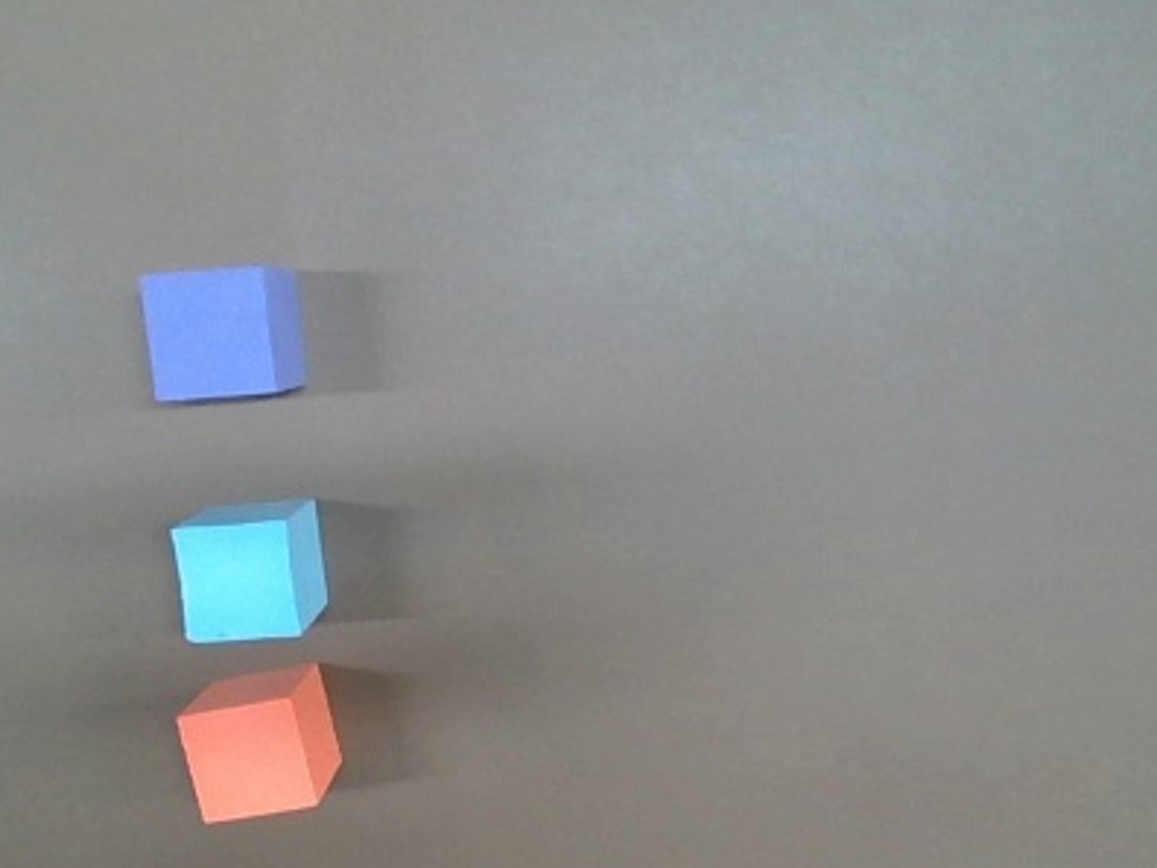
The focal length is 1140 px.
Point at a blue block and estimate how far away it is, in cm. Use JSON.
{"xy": [252, 574], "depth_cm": 56.0}
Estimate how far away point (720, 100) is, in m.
0.564
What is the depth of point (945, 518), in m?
0.601
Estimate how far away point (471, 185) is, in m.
0.578
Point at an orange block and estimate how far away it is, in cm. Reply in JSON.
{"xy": [258, 740], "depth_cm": 57.7}
